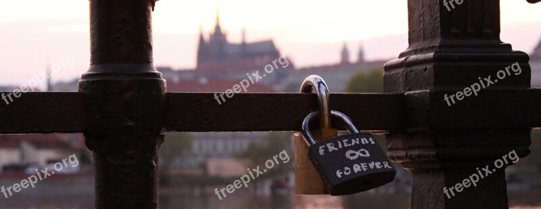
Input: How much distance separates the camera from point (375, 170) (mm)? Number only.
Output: 1002
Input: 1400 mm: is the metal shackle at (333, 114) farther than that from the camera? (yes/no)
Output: no
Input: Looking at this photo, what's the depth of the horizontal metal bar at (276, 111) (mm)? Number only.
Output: 1010
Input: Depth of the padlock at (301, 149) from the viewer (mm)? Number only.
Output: 1008
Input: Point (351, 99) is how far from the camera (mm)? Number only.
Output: 1012
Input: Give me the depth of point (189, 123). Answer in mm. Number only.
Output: 1008
